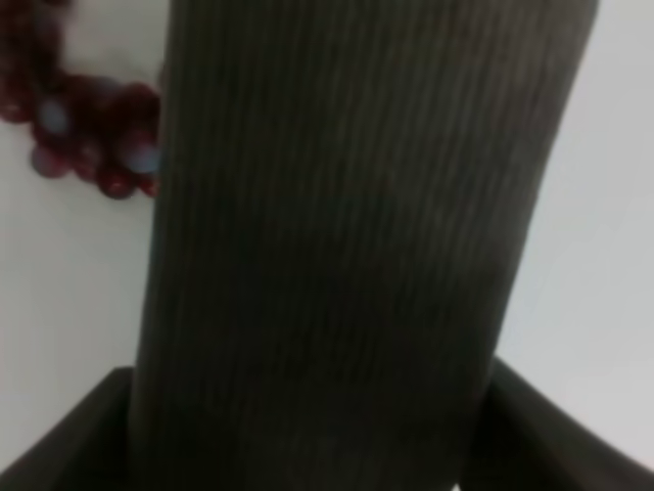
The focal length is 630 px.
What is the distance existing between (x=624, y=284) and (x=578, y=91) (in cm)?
10.4

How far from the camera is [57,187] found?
299 millimetres

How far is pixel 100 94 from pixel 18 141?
0.151 feet

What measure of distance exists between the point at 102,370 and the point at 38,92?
0.13m

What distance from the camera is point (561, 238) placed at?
32.9cm

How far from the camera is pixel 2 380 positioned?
0.30 meters

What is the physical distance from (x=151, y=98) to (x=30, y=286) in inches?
4.16

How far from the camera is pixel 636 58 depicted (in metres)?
0.33

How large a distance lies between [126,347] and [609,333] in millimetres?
248

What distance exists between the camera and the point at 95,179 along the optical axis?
0.29 metres

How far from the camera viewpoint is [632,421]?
1.109ft

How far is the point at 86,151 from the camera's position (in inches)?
11.24

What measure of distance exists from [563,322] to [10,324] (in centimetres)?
27.5

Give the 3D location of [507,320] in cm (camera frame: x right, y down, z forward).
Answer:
(9.0, 3.2, 32.7)

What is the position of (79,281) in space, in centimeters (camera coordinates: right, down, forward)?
(-12.1, 1.1, 30.2)

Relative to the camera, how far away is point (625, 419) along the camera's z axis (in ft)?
1.11

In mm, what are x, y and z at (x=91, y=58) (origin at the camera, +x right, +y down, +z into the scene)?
(-114, -94, 300)

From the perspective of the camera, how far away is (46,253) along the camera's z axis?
0.982ft
